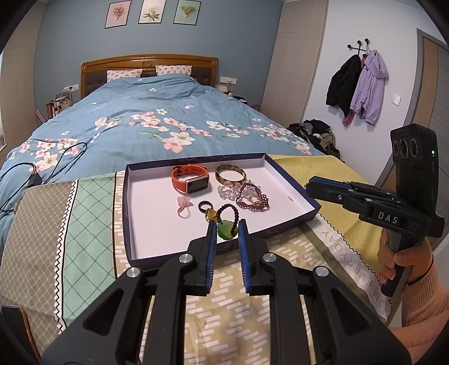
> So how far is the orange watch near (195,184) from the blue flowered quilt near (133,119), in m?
0.541
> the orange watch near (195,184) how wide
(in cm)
6.2
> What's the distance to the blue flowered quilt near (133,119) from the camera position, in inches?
24.1
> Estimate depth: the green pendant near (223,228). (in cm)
12.3
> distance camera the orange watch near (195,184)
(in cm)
27.6
